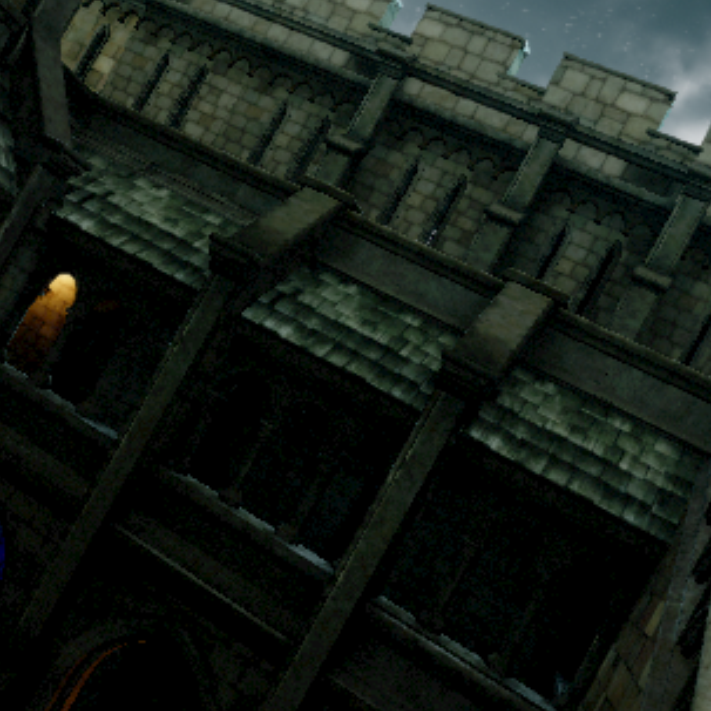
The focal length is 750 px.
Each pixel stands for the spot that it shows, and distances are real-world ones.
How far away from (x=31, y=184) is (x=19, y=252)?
1.01 metres

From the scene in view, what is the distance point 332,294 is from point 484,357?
8.95 ft

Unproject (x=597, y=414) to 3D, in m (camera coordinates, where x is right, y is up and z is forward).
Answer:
(3.22, -0.81, 10.05)

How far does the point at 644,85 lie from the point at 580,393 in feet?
23.5

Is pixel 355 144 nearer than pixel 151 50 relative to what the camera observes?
Yes

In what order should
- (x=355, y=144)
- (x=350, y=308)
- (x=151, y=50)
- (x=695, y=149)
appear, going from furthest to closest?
(x=151, y=50)
(x=355, y=144)
(x=695, y=149)
(x=350, y=308)

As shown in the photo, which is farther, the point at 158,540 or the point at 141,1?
the point at 141,1

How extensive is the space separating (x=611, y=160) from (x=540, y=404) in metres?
6.33

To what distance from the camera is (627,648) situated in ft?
25.8

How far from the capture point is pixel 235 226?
11765 millimetres

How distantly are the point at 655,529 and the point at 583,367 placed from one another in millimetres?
2622

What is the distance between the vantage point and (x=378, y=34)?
1584cm

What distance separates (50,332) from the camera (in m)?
16.0

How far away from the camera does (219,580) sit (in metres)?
9.73

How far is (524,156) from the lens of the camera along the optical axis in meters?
14.6

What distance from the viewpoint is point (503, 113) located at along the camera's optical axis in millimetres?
14853

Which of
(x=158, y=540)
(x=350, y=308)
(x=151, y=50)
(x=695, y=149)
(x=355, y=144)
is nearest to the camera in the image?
(x=158, y=540)

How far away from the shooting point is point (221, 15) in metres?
16.8

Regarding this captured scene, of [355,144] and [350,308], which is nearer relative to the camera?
[350,308]

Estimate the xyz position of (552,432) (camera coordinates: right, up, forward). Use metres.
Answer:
(2.53, -1.02, 9.69)

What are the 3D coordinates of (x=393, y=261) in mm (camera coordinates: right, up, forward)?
(558, 1393, 11528)

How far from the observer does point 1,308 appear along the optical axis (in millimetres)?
11295

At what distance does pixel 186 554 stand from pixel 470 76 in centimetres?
1070
